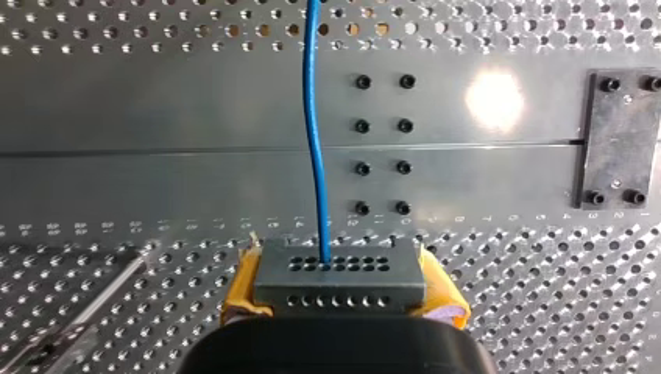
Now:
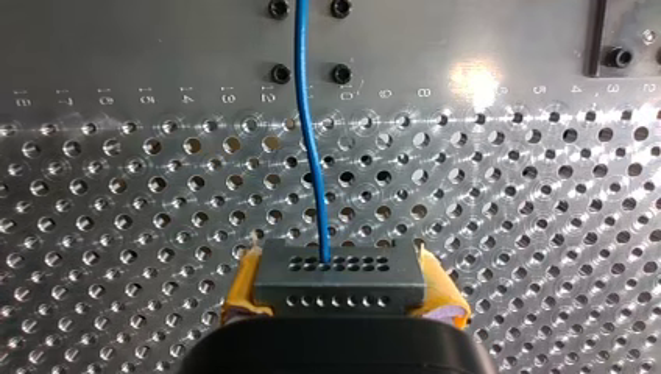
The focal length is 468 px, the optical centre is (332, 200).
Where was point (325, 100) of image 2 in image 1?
[390, 225]
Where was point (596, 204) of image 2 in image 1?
[583, 293]
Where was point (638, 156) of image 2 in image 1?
[612, 260]
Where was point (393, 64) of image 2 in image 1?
[438, 201]
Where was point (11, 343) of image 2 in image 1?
out of view
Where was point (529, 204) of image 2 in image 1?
[534, 293]
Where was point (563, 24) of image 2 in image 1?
[556, 175]
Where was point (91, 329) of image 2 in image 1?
out of view
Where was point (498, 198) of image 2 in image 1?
[512, 289]
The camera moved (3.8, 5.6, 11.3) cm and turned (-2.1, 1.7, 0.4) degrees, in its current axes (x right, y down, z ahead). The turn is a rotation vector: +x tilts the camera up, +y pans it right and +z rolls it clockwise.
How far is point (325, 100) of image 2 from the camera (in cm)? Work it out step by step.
Match in image 1: (390, 225)
Lens distortion: small
Corrected for the turn = (390, 225) rotated by (2.1, -1.7, -0.4) degrees = (376, 207)
Disparity in y = 207 − 100 = 107 px
Pixels from centre = 207 − 200 = 7 px
Depth = (focal length × move down − pixels from centre × move ahead) ÷ disparity = (468 × 5.6 − 7 × 11.3) ÷ 107 = (2620.8 − 79.1) ÷ 107 = 2541.7 ÷ 107 = 23.8 cm
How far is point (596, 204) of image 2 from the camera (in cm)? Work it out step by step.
Match in image 1: (583, 293)
Lens distortion: small
Corrected for the turn = (583, 293) rotated by (2.1, -1.7, -0.4) degrees = (564, 272)
Disparity in y = 272 − 204 = 68 px
Pixels from centre = 272 − 200 = 72 px
Depth = (focal length × move down − pixels from centre × move ahead) ÷ disparity = (468 × 5.6 − 72 × 11.3) ÷ 68 = (2620.8 − 813.6) ÷ 68 = 1807.2 ÷ 68 = 26.6 cm
